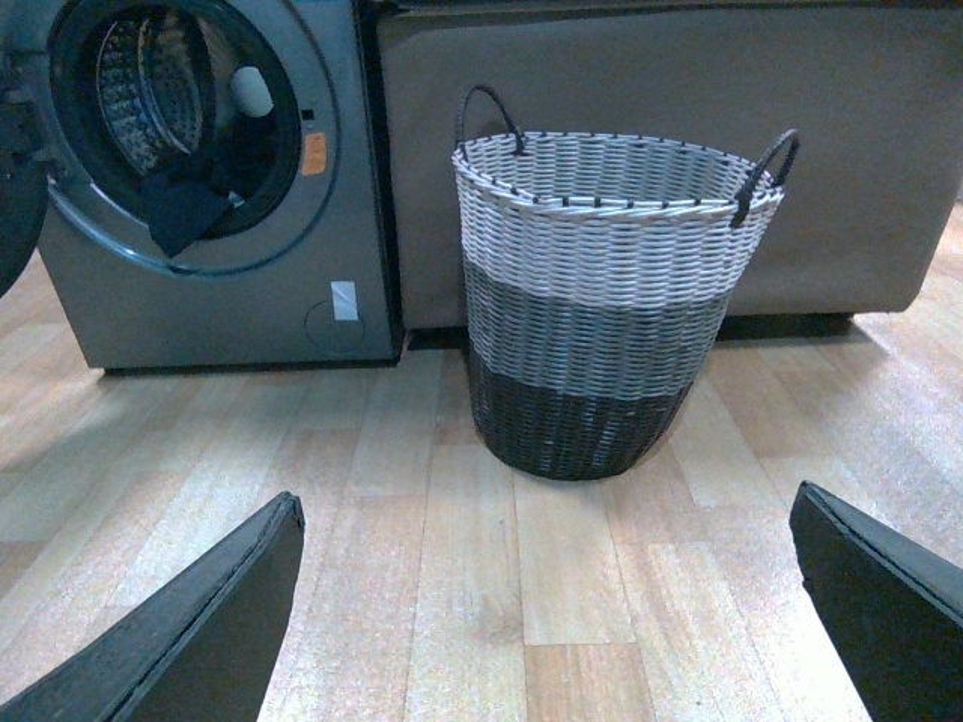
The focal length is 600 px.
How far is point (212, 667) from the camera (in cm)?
7.5
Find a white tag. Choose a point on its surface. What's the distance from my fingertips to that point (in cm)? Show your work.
Where the fingertips would meet: pixel (529, 502), depth ≈ 10.0 cm
White tag: pixel (342, 289), depth ≈ 100.7 cm
Ahead = object depth - fingertip depth = 100.7 - 10.0 = 90.7 cm
Right of the fingertips ≈ -24.2 cm
Down from the fingertips ≈ -15.5 cm
Straight-line distance = sqrt(ahead^2 + right^2 + down^2) = sqrt(90.7^2 + (-24.2)^2 + (-15.5)^2) = 95.1 cm
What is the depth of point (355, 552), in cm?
76.7
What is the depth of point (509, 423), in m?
0.86
